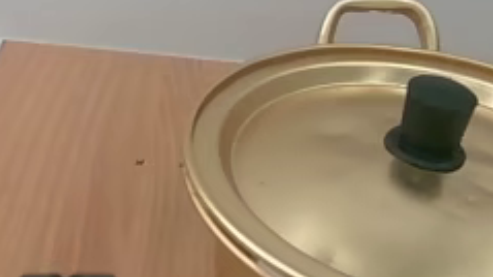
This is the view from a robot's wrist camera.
<question>How long do you think the black knob at (438, 104) is? Use a full sentence.</question>
<answer>Judging from the image, the black knob at (438, 104) is about 31 millimetres long.</answer>
<question>Does a 40 millimetres opening suffice to grasp the black knob at (438, 104) across its width? Return a boolean.</question>
<answer>true</answer>
<question>Estimate the camera's range to the black knob at (438, 104). Use a full sentence.</question>
<answer>The camera depth at the black knob at (438, 104) is 261 millimetres.</answer>
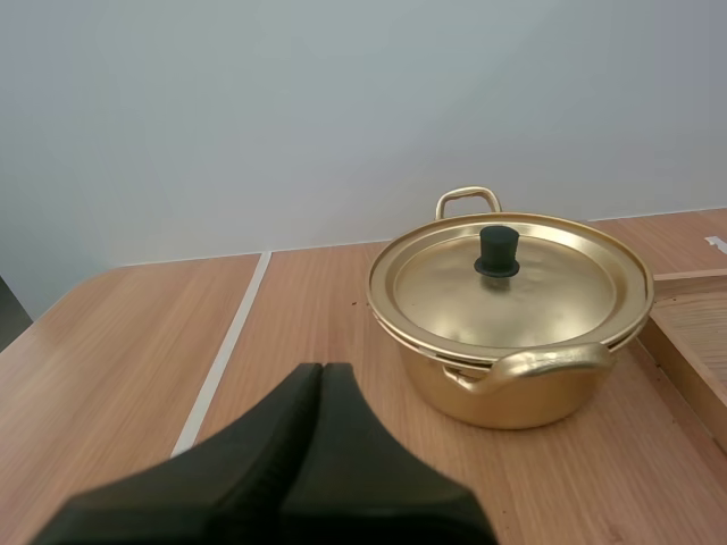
<question>How long do you think the dark knob is? Use a full sentence.</question>
<answer>Judging from the image, the dark knob is about 31 millimetres long.</answer>
<question>Does a 33 millimetres opening suffice to grasp the dark knob across its width? Return a boolean.</question>
<answer>true</answer>
<question>Estimate the camera's range to the wooden tray at (685, 332). Use a full sentence.</question>
<answer>The camera depth at the wooden tray at (685, 332) is 306 millimetres.</answer>
